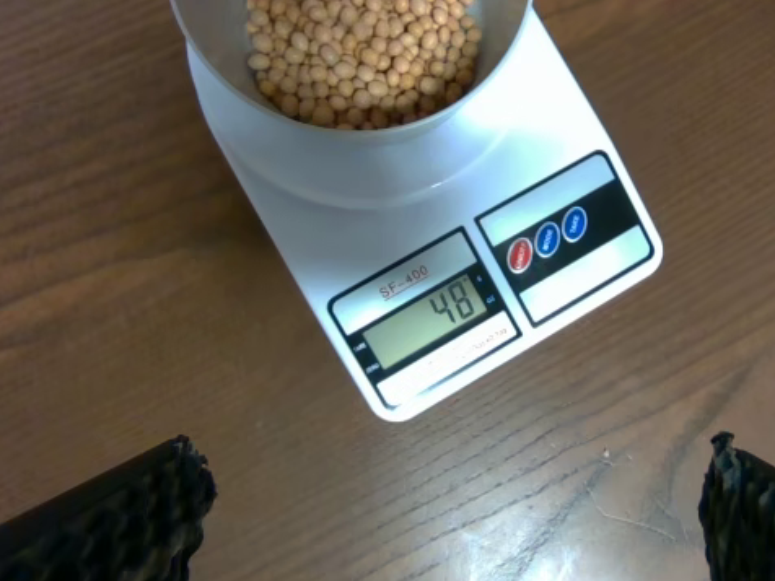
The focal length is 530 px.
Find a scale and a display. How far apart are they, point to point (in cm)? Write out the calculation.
Scale: at (494, 236), depth: about 23.2 cm
Display: at (450, 306), depth: about 23.0 cm
Difference in the image plane: about 3.6 cm
Depth difference = 23.2 - 23.0 = 0.2 cm
Distance = sqrt(difference in the image plane^2 + depth difference^2) = sqrt(3.6^2 + 0.2^2) = 3.6 cm
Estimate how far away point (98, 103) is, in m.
0.24
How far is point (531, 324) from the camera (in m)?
0.24
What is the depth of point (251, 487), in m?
0.23
